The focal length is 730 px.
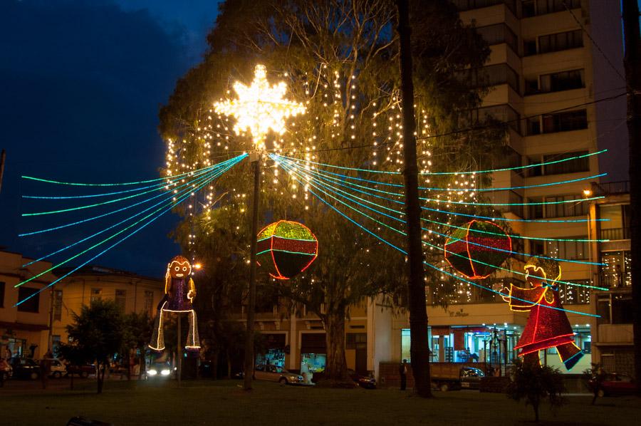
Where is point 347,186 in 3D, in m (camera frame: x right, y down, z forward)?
(0.94, -0.92, 25.11)

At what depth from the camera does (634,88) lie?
16688mm

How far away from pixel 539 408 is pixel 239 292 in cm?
1466

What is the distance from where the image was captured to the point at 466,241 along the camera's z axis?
65.0ft

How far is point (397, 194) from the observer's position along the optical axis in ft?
80.8

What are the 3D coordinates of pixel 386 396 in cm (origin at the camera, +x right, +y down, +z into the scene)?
(170, 473, 1884)

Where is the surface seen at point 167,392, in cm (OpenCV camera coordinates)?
(-425, 500, 2033)

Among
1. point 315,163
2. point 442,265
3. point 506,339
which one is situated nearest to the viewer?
point 315,163

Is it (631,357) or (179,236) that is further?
(631,357)

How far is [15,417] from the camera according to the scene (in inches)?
516

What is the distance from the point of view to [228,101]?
23906mm

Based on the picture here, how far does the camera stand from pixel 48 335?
179ft

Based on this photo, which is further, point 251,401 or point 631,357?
point 631,357

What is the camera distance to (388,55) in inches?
1122

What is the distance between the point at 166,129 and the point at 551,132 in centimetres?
3056

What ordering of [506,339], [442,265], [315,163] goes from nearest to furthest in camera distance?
1. [315,163]
2. [442,265]
3. [506,339]

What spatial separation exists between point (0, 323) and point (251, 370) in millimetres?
30946

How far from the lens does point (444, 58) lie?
1112 inches

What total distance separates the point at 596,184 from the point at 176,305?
27.9 meters

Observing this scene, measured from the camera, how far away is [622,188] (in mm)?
43312

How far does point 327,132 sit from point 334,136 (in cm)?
29

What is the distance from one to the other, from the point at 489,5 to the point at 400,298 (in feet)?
89.7

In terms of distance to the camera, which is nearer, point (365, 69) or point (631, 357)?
point (365, 69)
